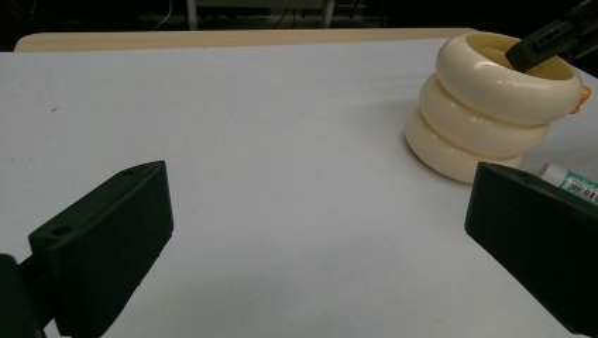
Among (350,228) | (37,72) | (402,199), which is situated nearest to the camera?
(350,228)

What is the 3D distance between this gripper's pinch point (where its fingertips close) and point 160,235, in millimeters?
58

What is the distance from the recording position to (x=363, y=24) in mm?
2332

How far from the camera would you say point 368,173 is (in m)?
0.261

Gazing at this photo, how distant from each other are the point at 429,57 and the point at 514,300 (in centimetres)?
37.0

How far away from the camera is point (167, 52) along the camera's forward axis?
353 mm

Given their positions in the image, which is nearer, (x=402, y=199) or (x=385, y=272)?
(x=385, y=272)

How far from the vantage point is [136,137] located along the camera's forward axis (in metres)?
0.250

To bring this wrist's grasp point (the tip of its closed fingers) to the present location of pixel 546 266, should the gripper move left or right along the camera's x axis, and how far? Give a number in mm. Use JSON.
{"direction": "right", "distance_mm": 47}

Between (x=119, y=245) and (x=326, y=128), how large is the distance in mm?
247

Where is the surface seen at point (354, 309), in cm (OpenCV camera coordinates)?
(3.2, 8.2, 17.9)

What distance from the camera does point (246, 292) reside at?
0.579ft

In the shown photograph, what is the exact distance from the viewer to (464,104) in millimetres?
227

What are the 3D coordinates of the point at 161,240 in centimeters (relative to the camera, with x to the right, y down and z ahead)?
(-3.7, 1.9, 8.1)

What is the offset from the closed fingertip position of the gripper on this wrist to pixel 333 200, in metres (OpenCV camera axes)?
(0.016, 0.022, 0.123)

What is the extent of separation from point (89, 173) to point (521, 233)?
9.87 inches

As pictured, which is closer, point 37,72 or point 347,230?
point 347,230

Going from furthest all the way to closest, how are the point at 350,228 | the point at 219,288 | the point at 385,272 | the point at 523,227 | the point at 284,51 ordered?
the point at 284,51 → the point at 350,228 → the point at 385,272 → the point at 219,288 → the point at 523,227

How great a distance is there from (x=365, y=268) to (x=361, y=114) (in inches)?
6.90

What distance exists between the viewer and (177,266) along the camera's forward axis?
0.181 m

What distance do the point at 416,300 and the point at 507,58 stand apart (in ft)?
0.698

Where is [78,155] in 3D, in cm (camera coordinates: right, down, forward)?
(-16.6, -1.0, 22.8)

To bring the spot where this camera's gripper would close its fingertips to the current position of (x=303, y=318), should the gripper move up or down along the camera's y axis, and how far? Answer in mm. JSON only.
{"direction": "down", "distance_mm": 82}

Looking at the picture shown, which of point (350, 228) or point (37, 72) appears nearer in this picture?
point (350, 228)

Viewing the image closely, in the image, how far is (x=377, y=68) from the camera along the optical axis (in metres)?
0.406

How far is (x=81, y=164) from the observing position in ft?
0.731

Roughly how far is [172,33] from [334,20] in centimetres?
215.5
